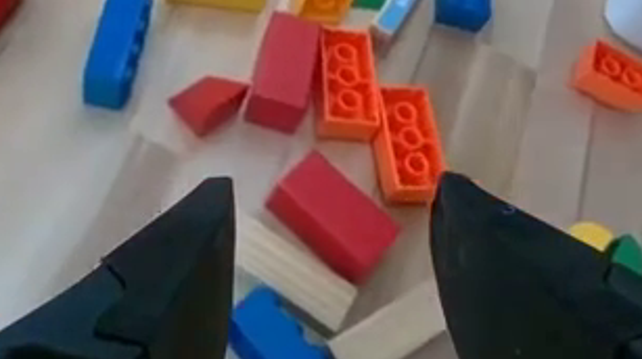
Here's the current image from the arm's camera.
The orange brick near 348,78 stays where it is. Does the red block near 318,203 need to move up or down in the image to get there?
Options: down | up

up

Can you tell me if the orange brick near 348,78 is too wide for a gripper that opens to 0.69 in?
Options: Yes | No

Yes

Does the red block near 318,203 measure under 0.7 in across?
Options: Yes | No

No

